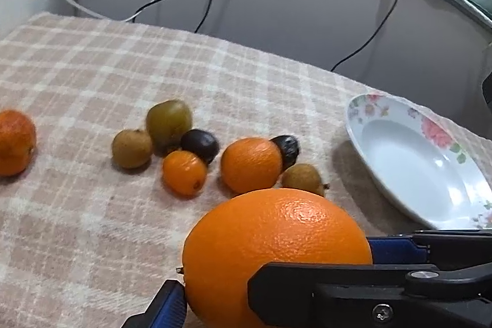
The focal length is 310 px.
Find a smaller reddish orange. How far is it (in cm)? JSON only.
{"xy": [182, 168], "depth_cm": 17.2}
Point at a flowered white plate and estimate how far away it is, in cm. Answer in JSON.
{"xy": [423, 172], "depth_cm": 28.9}
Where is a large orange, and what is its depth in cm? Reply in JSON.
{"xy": [259, 227], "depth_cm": 10.5}
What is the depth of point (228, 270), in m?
0.100
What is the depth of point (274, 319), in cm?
8.6
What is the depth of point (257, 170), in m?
0.181
